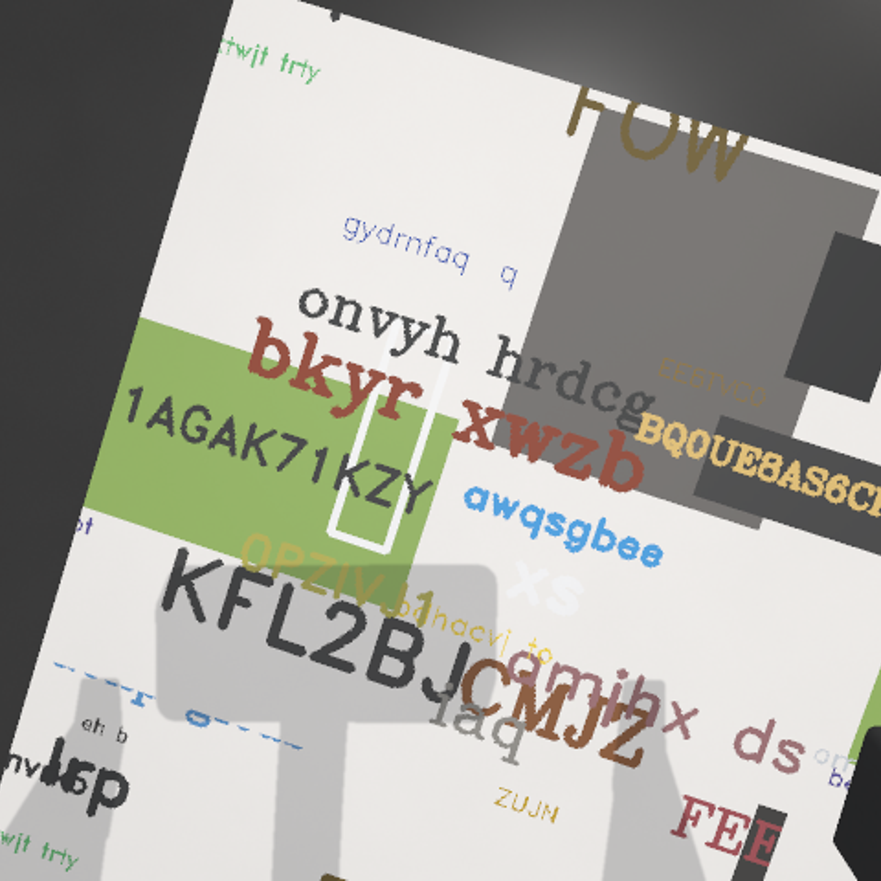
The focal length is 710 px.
Query: Is the sheet of paper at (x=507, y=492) less than 20cm from the gripper's fingertips?
a. No
b. Yes
Result: b. Yes
Query: Does the direction the gripper faces take it within 3cm of the point at (x=474, y=810)?
a. Yes
b. No
Result: b. No
Query: How far does the arm still need to advance before the fingertips are even with the point at (x=94, y=35)?
a. 22cm
b. 11cm
Result: b. 11cm
